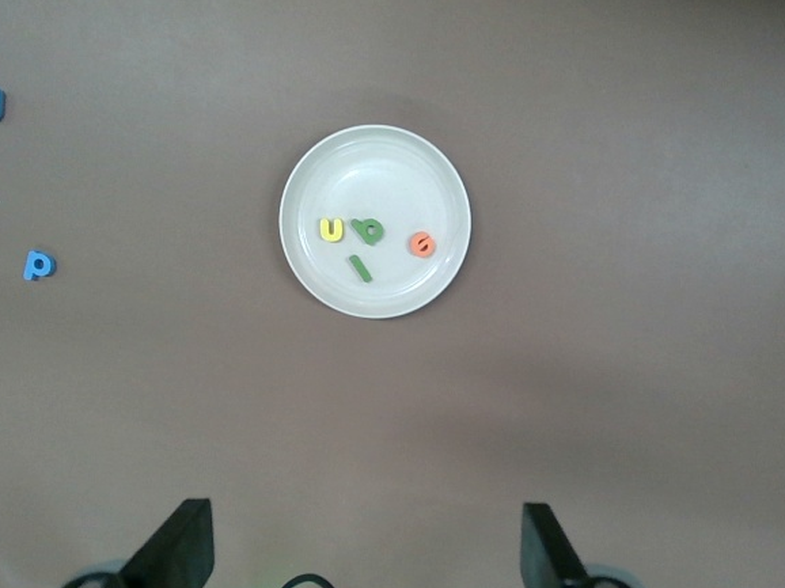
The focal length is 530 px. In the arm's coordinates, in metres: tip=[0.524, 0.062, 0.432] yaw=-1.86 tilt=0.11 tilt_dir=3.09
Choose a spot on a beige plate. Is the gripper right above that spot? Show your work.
Beige plate: at (376, 158)
Spot straight below the gripper: (382, 290)
Offset right in the picture: about -0.003 m
Offset up in the picture: about 0.141 m
Picture right, in the arm's axes = (cos(yaw), sin(yaw)) = (cos(-1.86), sin(-1.86)) = (-0.285, -0.958)
Picture up, in the arm's axes = (-sin(yaw), cos(yaw)) = (0.958, -0.285)
Move = offset right * picture right + offset up * picture up = -0.003 * (-0.285, -0.958) + 0.141 * (0.958, -0.285) = (0.136, -0.037) m
Target = tip + move = (0.524, 0.062) + (0.136, -0.037) = (0.660, 0.025) m
Distance to move = sqrt(0.136^2 + (-0.037)^2) = 0.141 m
Lined up (within 0.02 m)? 0.141 >= 0.02, so no
